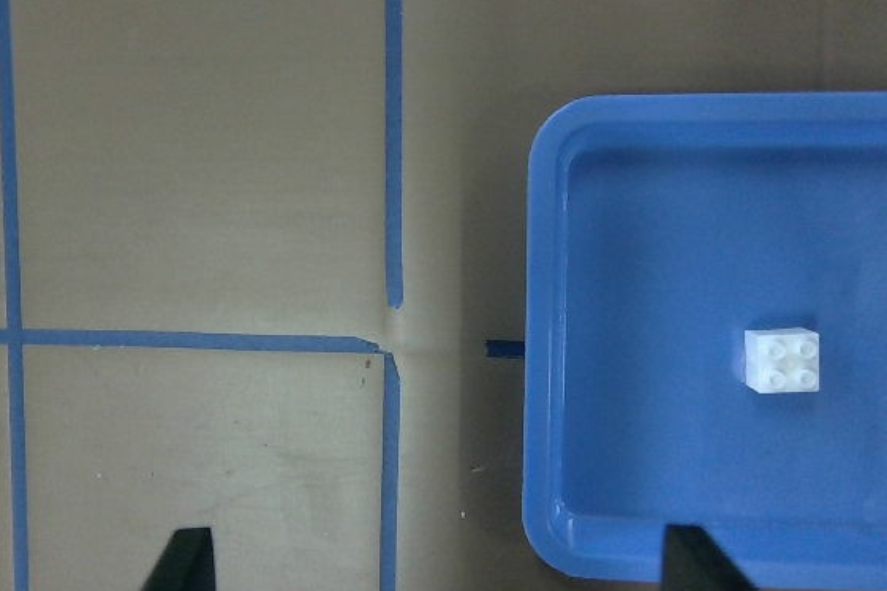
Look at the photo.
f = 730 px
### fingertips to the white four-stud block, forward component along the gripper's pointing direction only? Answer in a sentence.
For the fingertips to be even with the white four-stud block, the arm must advance 0.235 m.

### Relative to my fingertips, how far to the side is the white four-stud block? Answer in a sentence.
The horizontal offset in the image from the tool tip to the white four-stud block is 0.204 m to the right.

